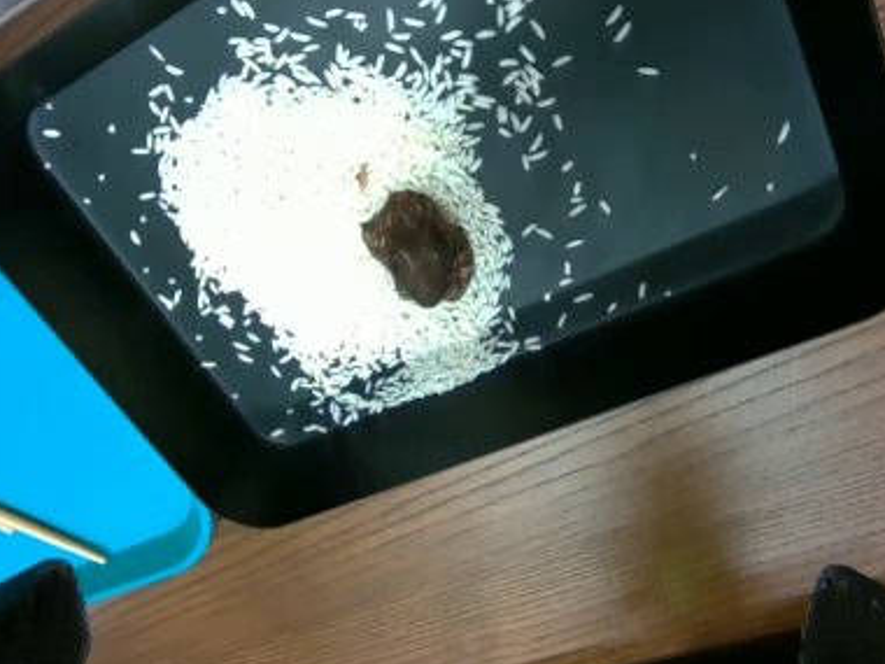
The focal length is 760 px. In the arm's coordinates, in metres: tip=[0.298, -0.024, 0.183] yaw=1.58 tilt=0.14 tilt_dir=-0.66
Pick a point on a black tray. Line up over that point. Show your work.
Black tray: pixel (802, 259)
Where the gripper would land: (490, 150)
Error right in the picture ≈ 0.109 m
Error up in the picture ≈ -0.034 m
Picture right, in the arm's axes = (cos(yaw), sin(yaw)) = (cos(1.58), sin(1.58)) = (-0.009, 1.000)
Picture up, in the arm's axes = (-sin(yaw), cos(yaw)) = (-1.000, -0.009)
Move = error right × picture right + error up × picture up = 0.109 × (-0.009, 1.000) + (-0.034) × (-1.000, -0.009) = (0.033, 0.109) m
Target = tip + move = (0.298, -0.024) + (0.033, 0.109) = (0.331, 0.085) m
Length of the move = √(0.033² + 0.109²) = 0.114 m
Lined up to begin with (within 0.02 m)? 0.114 ≥ 0.02, so no
